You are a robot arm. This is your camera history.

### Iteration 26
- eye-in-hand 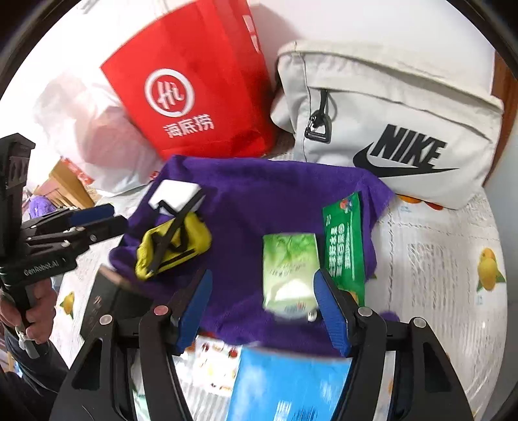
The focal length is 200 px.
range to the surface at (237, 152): 30.5 cm.
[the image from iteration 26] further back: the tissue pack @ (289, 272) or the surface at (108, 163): The surface at (108, 163).
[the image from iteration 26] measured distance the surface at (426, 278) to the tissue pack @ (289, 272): 16.4 cm.

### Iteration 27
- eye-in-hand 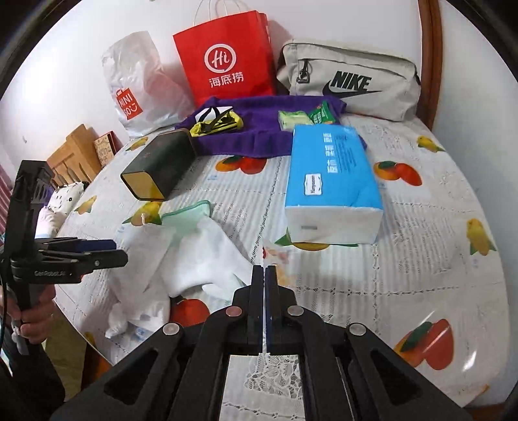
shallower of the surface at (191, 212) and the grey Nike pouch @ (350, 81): The surface at (191, 212).
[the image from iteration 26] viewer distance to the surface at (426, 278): 16.3 cm.

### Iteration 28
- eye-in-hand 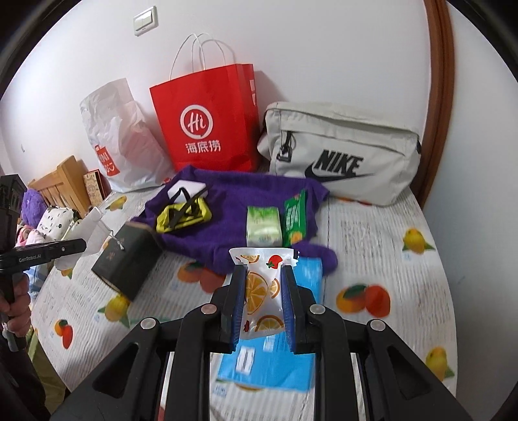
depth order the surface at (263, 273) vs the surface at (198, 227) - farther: The surface at (198, 227).
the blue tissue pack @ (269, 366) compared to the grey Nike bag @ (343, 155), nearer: The blue tissue pack.

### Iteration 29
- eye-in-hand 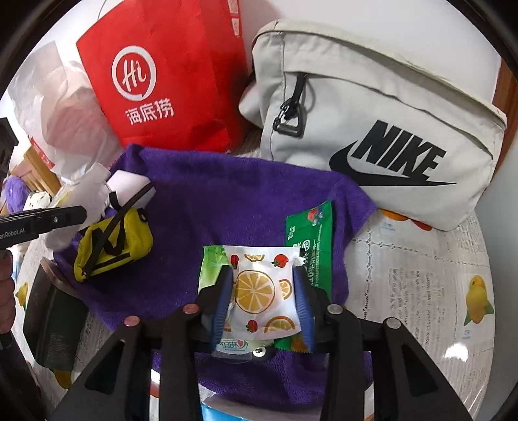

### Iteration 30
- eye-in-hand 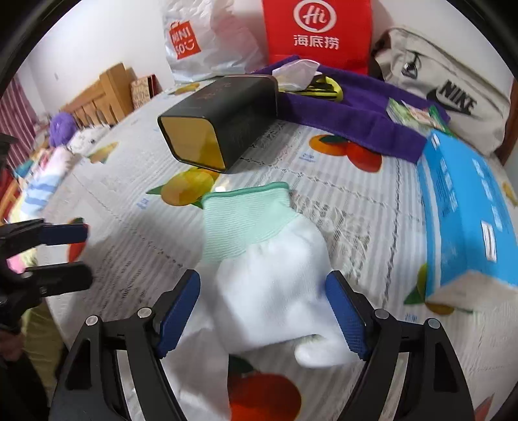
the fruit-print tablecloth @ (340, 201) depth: 15.9 cm.
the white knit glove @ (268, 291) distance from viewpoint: 10.6 cm.
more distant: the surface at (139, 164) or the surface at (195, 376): The surface at (139, 164).
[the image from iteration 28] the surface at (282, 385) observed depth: 13.3 cm.

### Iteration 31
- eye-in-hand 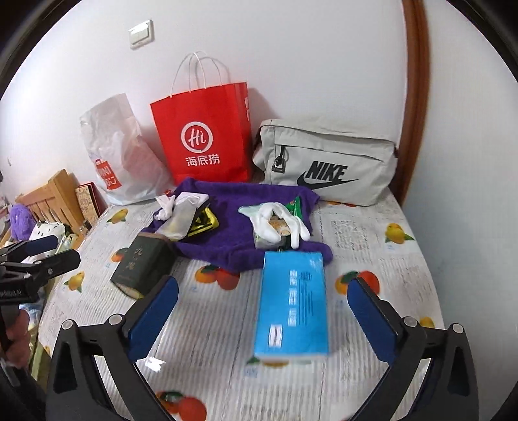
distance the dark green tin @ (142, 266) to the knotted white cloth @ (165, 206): 18.8 cm.
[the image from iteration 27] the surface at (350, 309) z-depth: 15.0 cm.
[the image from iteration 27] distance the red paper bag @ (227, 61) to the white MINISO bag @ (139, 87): 23.9 cm.
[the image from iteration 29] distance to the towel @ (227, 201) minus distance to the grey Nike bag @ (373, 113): 8.5 cm.
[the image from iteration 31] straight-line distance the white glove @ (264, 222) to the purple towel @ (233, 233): 9.1 cm.
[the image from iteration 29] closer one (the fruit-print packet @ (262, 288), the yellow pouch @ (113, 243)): The fruit-print packet.
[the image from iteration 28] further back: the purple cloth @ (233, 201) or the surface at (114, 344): The purple cloth @ (233, 201).
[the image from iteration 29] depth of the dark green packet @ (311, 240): 16.1 cm.
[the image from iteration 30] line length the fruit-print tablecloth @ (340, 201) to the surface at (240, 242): 8.9 cm.
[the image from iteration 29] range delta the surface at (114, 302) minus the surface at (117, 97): -4.6 cm.
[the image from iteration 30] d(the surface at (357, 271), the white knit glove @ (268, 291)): 6.4 cm.
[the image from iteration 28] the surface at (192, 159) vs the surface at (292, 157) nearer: The surface at (292, 157).
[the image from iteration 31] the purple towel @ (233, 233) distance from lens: 40.7 cm.
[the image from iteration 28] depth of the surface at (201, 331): 6.1 cm.
